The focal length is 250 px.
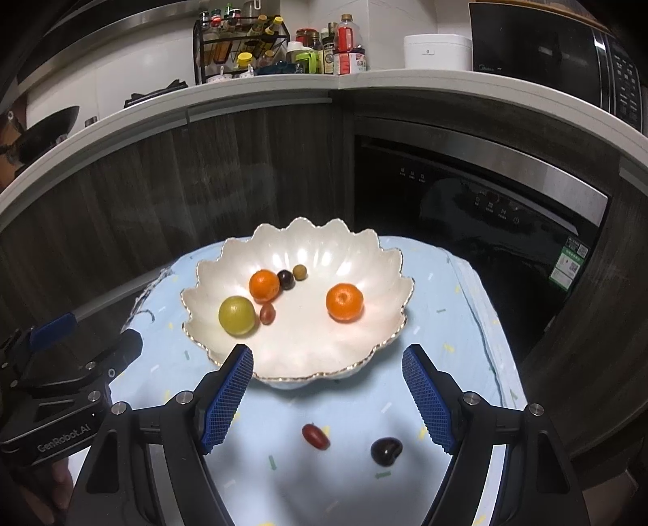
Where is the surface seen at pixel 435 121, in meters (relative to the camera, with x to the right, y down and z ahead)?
(0.204, -0.298, 0.371)

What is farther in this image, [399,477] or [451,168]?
[451,168]

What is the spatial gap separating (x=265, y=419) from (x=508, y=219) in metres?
0.461

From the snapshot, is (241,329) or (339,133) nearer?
(241,329)

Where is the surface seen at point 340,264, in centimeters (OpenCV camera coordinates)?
(2.0, -2.2, 38.0)

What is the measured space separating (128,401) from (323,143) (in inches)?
26.96

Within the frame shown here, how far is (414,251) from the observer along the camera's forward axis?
42.4 cm

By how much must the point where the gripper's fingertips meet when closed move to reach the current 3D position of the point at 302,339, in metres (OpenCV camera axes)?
(-0.031, 0.037, 0.167)

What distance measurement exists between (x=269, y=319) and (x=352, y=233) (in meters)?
0.179

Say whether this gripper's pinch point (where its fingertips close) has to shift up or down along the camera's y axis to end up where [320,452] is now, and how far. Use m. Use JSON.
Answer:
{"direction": "down", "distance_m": 0.126}

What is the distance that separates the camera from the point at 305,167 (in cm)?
60.4

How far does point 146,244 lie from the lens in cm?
46.8

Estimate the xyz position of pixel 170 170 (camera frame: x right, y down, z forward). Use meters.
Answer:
(-0.335, -0.232, 0.419)

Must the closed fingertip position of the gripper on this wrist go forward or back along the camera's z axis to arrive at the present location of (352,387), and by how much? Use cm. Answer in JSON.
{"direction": "forward", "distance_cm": 12.0}

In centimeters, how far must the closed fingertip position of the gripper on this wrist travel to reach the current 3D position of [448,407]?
7.3

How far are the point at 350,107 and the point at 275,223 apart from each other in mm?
374

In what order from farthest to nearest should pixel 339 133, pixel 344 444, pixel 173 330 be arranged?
1. pixel 339 133
2. pixel 173 330
3. pixel 344 444

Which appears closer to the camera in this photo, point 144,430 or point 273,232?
point 144,430

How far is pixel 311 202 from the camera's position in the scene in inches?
26.64

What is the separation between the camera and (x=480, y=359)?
0.829 ft

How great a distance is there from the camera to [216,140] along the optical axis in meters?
0.441

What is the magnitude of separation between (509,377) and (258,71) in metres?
0.859

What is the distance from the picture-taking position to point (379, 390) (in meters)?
0.244

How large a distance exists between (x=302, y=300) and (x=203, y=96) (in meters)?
0.450

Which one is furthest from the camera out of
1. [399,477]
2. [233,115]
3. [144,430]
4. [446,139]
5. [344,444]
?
[233,115]

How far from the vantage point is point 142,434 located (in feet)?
0.174

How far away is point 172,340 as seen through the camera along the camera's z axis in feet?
0.972
